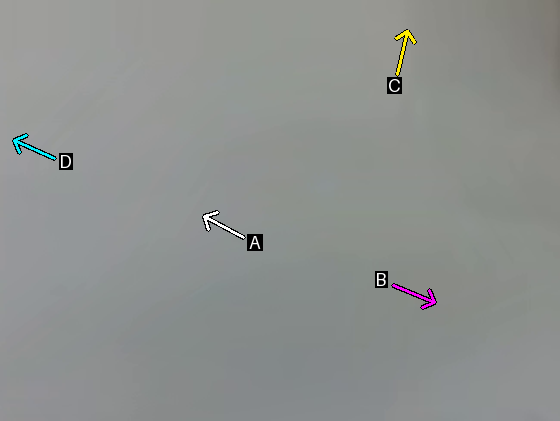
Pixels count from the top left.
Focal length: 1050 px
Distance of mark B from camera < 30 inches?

yes

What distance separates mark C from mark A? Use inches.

6.0 inches

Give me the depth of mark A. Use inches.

20.9 inches

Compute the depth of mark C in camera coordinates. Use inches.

22.6 inches

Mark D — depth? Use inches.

22.1 inches

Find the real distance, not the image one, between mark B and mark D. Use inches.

9.2 inches

